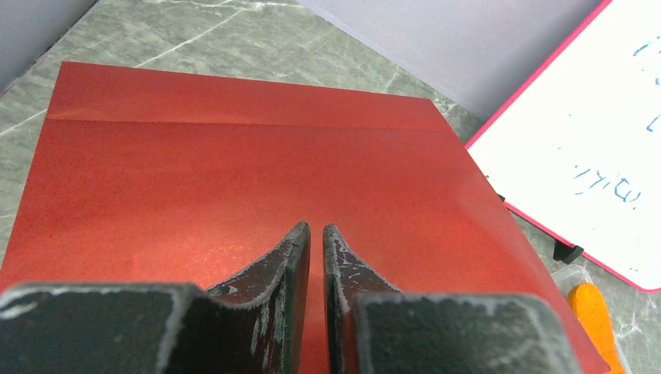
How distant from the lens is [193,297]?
0.111 feet

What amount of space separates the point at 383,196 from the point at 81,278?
0.181 metres

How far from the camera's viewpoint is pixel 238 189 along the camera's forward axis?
210 millimetres

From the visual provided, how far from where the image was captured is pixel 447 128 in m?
0.327

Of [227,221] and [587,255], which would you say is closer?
[227,221]

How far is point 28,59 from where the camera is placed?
0.336 m

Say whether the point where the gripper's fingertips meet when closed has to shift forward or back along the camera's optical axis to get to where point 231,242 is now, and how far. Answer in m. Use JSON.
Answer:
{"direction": "forward", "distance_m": 0.038}

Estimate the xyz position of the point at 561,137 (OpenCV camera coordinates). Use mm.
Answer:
(276, -61, 396)

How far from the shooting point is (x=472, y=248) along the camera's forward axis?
0.234m

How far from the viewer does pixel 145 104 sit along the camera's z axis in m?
0.232

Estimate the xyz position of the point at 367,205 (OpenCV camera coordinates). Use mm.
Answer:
(26, 11, 233)

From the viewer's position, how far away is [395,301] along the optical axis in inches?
1.30

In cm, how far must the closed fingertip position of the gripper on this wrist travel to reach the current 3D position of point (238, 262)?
5.8

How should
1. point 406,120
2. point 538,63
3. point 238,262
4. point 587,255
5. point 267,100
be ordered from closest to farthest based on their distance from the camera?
point 238,262 → point 267,100 → point 406,120 → point 538,63 → point 587,255

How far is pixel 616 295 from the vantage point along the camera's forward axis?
521mm

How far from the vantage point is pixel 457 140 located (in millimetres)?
317

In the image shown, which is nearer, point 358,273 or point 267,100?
point 358,273

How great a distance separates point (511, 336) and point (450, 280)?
0.196 m

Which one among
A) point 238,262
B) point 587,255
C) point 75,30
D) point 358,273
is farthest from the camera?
point 587,255

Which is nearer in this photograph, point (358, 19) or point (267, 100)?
point (267, 100)

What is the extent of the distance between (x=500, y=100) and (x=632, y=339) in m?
0.416

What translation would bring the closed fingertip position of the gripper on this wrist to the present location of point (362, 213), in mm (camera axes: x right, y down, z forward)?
(28, -1, 78)

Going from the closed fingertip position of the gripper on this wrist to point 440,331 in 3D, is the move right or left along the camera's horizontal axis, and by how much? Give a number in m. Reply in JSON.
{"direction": "right", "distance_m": 0.016}

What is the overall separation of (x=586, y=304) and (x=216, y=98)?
518 millimetres

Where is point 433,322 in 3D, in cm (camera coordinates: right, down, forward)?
(1.0, 1.3, 3.2)

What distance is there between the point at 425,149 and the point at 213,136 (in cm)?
17.5

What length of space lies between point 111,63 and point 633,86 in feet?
1.822
